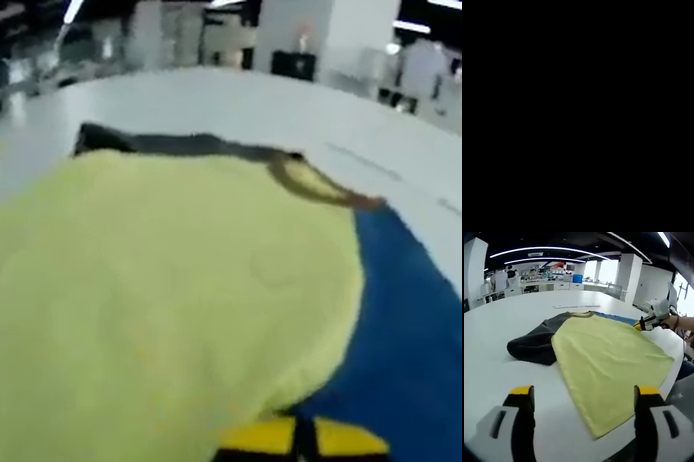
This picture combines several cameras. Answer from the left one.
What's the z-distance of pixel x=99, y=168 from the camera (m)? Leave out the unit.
0.313

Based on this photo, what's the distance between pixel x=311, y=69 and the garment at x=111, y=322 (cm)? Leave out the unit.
280.7

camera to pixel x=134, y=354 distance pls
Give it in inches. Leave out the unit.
5.3

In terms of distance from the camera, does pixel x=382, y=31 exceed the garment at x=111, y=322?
yep

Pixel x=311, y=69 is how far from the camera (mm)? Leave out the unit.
2414

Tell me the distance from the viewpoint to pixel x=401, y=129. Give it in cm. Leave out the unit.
57.9

